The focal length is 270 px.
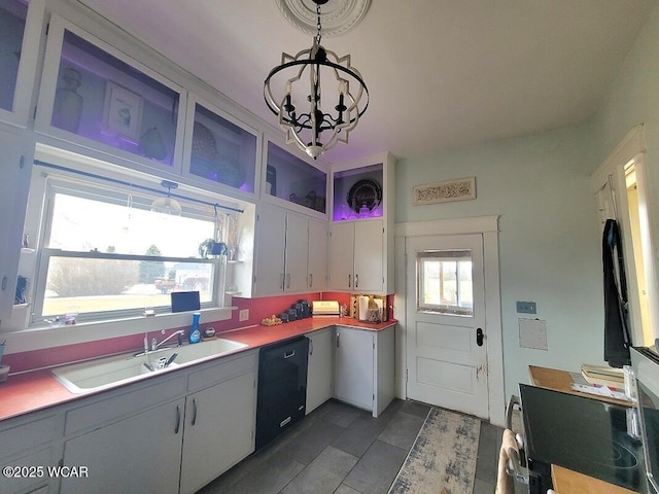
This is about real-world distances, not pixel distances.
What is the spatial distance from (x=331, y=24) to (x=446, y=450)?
329 centimetres

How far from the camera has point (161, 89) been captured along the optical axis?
6.27 ft

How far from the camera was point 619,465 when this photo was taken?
1049 mm

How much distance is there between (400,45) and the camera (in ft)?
5.71

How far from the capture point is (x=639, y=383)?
103 cm

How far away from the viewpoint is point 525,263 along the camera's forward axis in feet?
8.89

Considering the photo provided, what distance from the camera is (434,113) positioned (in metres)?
2.47

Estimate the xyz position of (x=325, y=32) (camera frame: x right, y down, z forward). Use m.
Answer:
(-0.02, -1.31, 1.64)

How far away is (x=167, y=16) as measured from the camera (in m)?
1.57

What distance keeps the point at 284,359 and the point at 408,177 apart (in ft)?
8.50

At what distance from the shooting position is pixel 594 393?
5.24ft

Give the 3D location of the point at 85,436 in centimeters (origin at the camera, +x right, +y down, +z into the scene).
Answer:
(-117, 91, 129)

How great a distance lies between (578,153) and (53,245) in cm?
429

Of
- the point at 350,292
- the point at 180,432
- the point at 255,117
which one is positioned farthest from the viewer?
the point at 350,292

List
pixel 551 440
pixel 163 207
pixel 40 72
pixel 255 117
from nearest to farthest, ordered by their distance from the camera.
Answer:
pixel 551 440
pixel 40 72
pixel 163 207
pixel 255 117

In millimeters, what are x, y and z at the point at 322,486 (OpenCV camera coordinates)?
(-47, 1689, 1894)

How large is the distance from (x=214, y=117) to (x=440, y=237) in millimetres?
2638

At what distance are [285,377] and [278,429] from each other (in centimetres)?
43

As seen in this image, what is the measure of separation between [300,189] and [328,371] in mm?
2151

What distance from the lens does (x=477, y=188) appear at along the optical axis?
9.90 ft

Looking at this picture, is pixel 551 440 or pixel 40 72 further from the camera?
pixel 40 72

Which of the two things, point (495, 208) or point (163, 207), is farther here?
point (495, 208)
